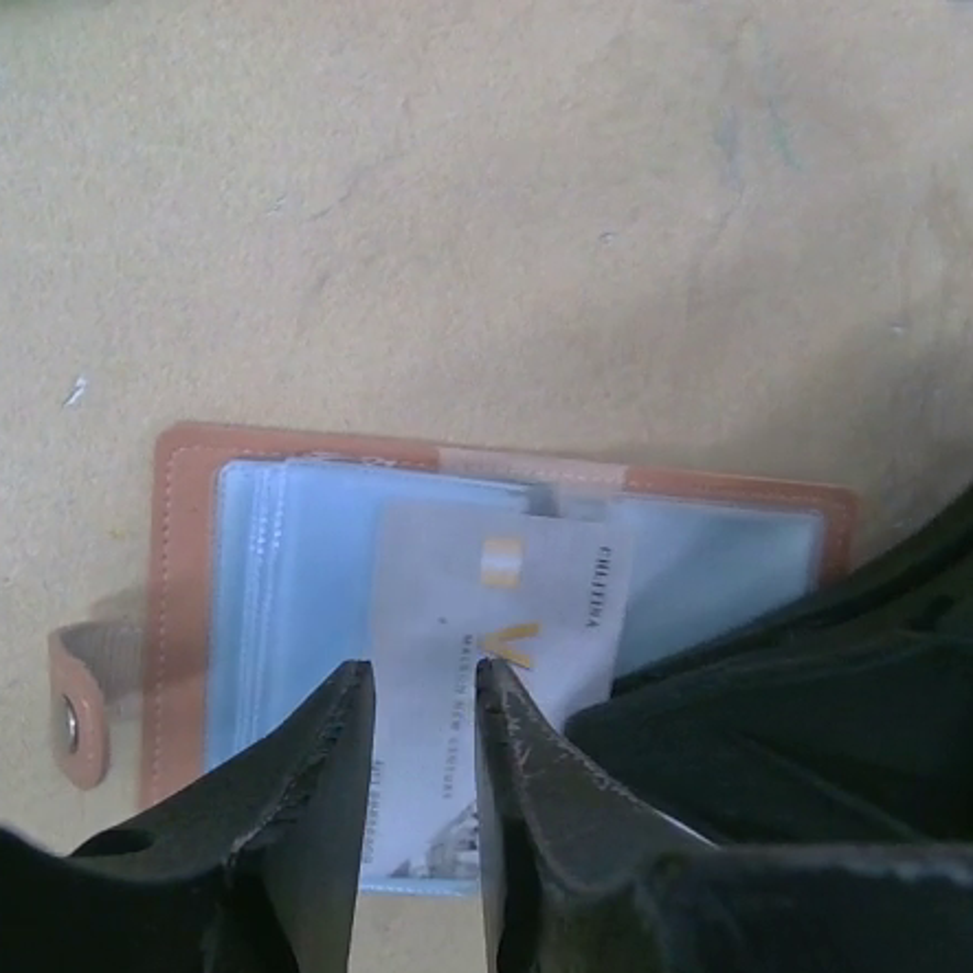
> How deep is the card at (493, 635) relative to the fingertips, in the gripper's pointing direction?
Approx. 2.6 cm.
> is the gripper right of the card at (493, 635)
No.
